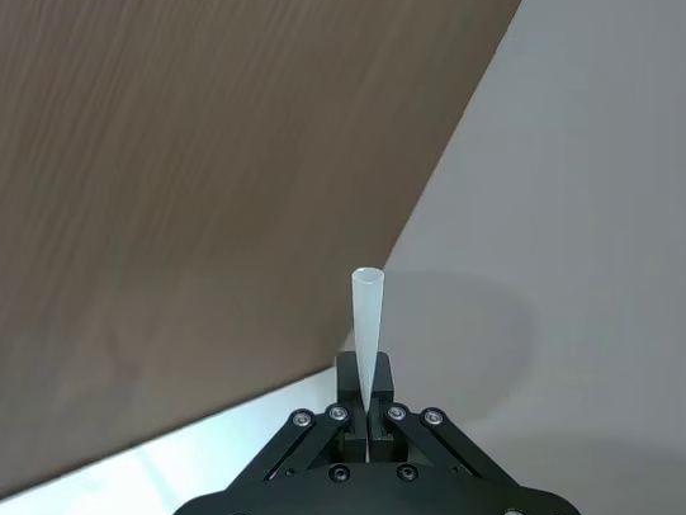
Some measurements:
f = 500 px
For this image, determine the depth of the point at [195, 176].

The point at [195, 176] sits about 33.8 cm away.

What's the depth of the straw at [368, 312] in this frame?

Its depth is about 15.5 cm.

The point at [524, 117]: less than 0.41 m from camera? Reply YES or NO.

NO

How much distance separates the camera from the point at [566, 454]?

Roughly 51.7 cm.

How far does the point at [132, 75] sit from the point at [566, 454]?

Estimated: 52.4 cm.

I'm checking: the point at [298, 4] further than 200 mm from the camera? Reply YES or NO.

YES

